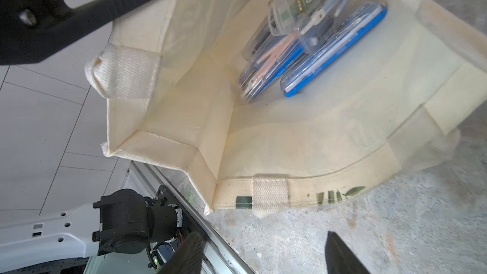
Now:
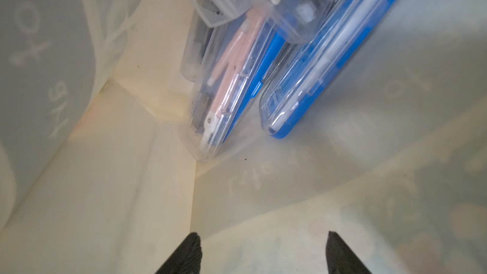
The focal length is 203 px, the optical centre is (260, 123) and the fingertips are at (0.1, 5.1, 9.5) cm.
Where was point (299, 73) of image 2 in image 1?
[305, 66]
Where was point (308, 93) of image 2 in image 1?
[306, 76]
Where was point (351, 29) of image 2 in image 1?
[330, 53]
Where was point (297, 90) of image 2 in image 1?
[302, 73]
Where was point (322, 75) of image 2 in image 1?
[314, 69]
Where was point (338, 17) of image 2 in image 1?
[326, 47]
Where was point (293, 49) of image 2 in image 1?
[305, 56]
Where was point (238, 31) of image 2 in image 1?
[280, 40]
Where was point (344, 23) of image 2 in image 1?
[328, 50]
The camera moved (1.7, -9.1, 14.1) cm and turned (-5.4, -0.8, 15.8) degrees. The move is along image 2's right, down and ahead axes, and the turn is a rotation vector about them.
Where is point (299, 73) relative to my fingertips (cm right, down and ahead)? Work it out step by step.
In image 1: (305, 66)
Lens distortion: small, but non-square pixels can throw off triangulation
Depth ≈ 15.2 cm
Right of the camera ≈ 2.9 cm
Down from the camera ≈ -3.5 cm
From the fingertips = (right, down, depth) - fingertips = (2.9, -3.5, 15.2) - (0.1, 5.1, 9.5) = (2.8, -8.6, 5.7) cm
Between the fingers? no
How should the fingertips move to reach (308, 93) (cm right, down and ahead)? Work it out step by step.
In image 1: (306, 76)
Lens distortion: small
With the camera's turn undone = (306, 76) rotated by (5.4, 0.8, -15.8) degrees = (293, 44)
Parallax in y = 44 - 93 = -49 px
Pixels from centre = 44 - 123 = -79 px
Depth = (focal length × move down - pixels from centre × move ahead) / parallax = (203 × (-9.1) - (-79) × 14.1) / (-49) = (-1847.3 - (-1113.9)) / (-49) = -733.4 / (-49) = 15.0 cm
Right of the camera ≈ 3.5 cm
Down from the camera ≈ -2.0 cm
From the fingertips = (right, down, depth) - fingertips = (3.5, -2.0, 15.0) - (0.1, 5.1, 9.5) = (3.4, -7.1, 5.5) cm
Between the fingers? no
